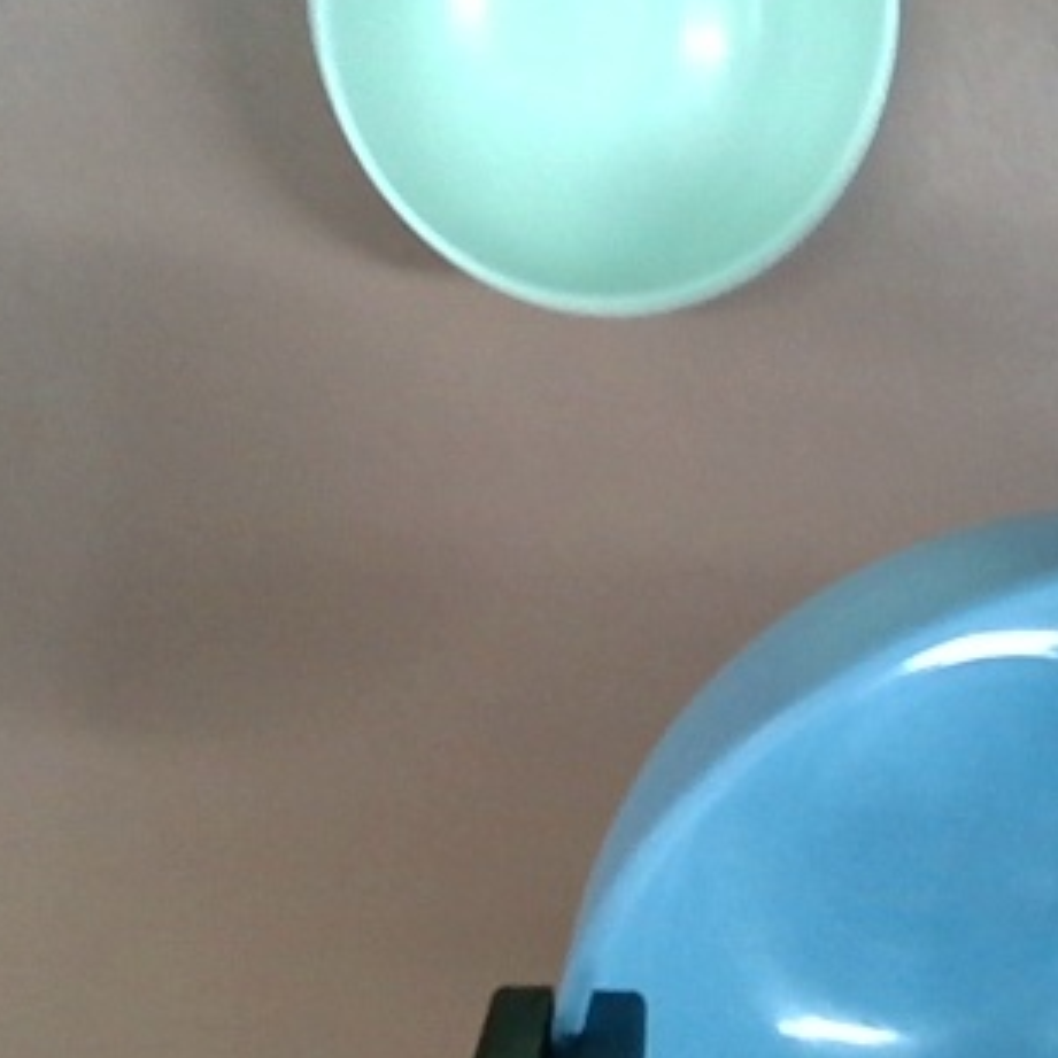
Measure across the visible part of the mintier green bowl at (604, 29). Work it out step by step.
Actual size: about 13.5 cm
Opposite edges: (315, 43), (897, 43)
Size in the image = 897 - 315 = 582 px
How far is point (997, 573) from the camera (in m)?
0.133
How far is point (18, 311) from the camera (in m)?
0.352
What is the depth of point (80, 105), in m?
0.338
